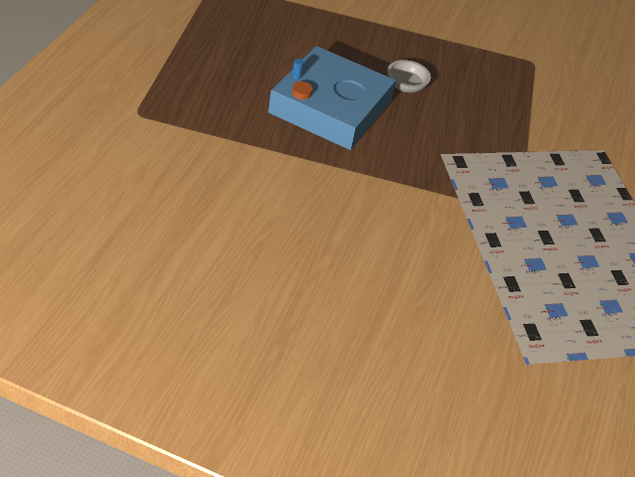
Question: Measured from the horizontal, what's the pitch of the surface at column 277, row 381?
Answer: 0 degrees

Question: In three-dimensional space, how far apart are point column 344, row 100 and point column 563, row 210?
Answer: 27.6 cm

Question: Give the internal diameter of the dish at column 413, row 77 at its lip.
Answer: 4.7 cm

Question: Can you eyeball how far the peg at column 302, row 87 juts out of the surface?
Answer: 0.8 cm

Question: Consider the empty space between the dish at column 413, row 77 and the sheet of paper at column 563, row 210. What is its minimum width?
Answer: 10.7 cm

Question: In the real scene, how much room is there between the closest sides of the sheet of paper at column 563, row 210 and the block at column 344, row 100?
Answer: 8.9 cm

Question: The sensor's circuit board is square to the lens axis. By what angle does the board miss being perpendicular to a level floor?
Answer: 46 degrees

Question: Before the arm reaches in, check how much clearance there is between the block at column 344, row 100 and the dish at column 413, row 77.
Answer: 2.1 cm

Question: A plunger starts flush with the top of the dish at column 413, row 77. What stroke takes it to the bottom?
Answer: 1.1 cm

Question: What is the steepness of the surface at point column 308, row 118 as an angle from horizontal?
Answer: 90 degrees

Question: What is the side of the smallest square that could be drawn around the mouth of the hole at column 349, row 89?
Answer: 3.8 cm

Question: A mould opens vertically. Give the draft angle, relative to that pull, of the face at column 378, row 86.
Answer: 90 degrees

